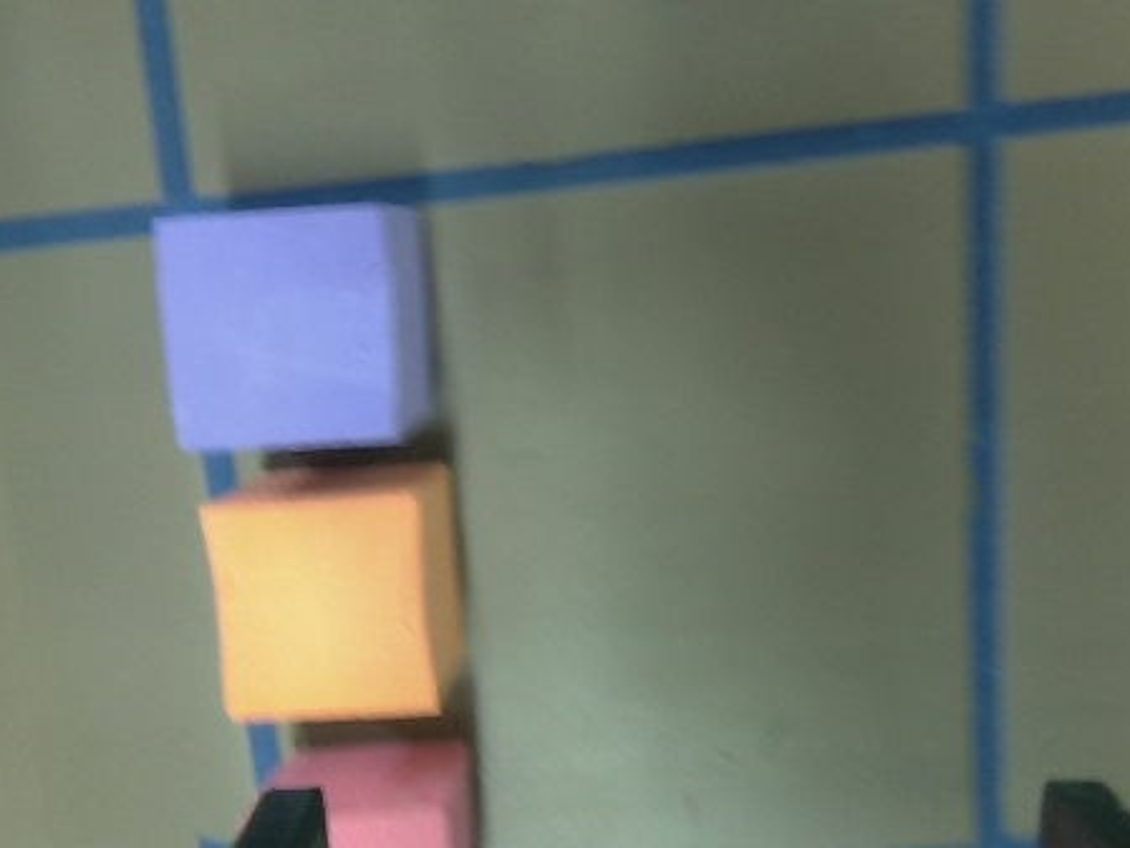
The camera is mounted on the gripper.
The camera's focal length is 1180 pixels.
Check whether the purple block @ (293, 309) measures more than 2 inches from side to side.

yes

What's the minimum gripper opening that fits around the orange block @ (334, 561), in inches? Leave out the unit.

2.8

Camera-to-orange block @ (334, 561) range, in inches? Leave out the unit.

12.7

